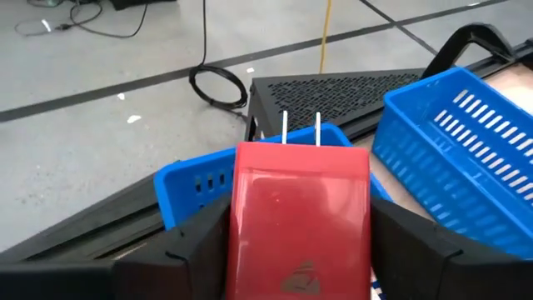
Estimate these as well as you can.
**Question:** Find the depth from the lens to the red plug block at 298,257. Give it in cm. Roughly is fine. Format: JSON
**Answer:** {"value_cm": 8}

